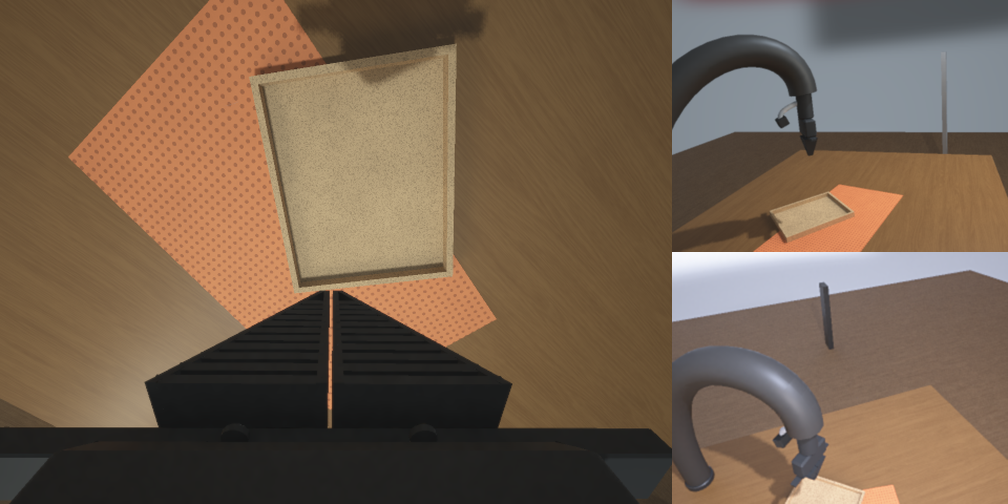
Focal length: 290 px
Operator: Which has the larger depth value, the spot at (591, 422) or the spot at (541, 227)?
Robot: spot at (591, 422)
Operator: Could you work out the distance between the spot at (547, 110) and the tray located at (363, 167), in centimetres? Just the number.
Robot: 17.6
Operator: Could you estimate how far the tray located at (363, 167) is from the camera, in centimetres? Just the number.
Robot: 28.6
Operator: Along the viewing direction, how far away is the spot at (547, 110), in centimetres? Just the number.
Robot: 26.8
